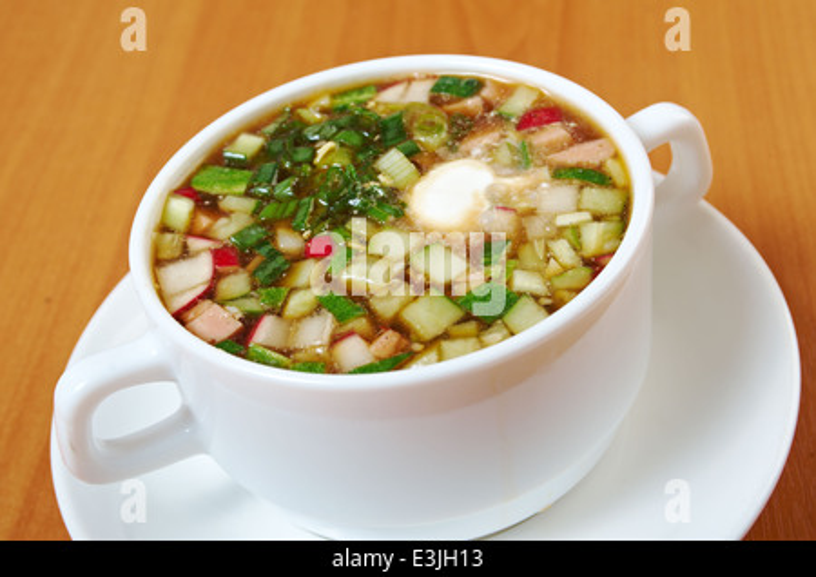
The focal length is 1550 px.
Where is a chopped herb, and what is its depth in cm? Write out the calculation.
Position in the image: (488, 302)
Edge pixels: (457, 303), (517, 298)
Size in the image = sqrt((517 - 457)^2 + (303 - 298)^2) = 60 px
Real size ≈ 1.3 cm
Depth = focal length * real size / size in the image = 1550 * 1.3 / 60 = 33.6 cm
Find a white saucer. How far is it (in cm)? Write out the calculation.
Position in the image: (633, 487)
Edge pixels: (57, 492), (796, 383)
Size in the image = sqrt((796 - 57)^2 + (492 - 383)^2) = 747 px
Real size ≈ 17.4 cm
Depth = focal length * real size / size in the image = 1550 * 17.4 / 747 = 36.1 cm
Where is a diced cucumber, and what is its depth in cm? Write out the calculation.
Position in the image: (430, 316)
Edge pixels: (401, 320), (463, 311)
Size in the image = sqrt((463 - 401)^2 + (320 - 311)^2) = 63 px
Real size ≈ 1.4 cm
Depth = focal length * real size / size in the image = 1550 * 1.4 / 63 = 34.4 cm
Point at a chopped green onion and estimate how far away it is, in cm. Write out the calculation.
Position in the image: (381, 363)
Edge pixels: (350, 372), (410, 354)
Size in the image = sqrt((410 - 350)^2 + (372 - 354)^2) = 63 px
Real size ≈ 1.3 cm
Depth = focal length * real size / size in the image = 1550 * 1.3 / 63 = 32.0 cm
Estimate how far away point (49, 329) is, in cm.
45.5
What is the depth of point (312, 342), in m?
0.339
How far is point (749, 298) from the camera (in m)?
0.378
